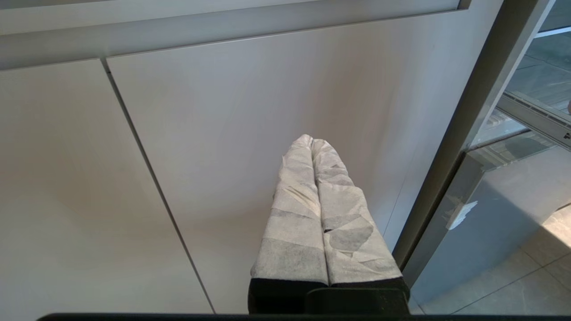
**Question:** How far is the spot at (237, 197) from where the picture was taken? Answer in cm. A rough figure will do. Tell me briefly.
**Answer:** 43 cm, roughly.

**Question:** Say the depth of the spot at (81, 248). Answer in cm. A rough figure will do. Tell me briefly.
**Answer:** 38 cm, roughly.

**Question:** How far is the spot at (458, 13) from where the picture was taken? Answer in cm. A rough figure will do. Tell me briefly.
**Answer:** Depth: 37 cm.

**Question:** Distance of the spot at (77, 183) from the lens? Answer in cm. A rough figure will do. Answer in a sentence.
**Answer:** Its depth is about 32 cm.

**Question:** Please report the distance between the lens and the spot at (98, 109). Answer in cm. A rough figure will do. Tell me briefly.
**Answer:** Depth: 28 cm.

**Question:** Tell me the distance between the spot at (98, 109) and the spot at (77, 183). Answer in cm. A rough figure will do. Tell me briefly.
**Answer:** 10 cm or so.

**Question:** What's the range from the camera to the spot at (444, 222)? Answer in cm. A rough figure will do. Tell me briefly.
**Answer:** Roughly 67 cm from the viewpoint.

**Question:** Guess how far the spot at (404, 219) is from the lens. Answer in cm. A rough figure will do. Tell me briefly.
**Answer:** About 74 cm from the camera.

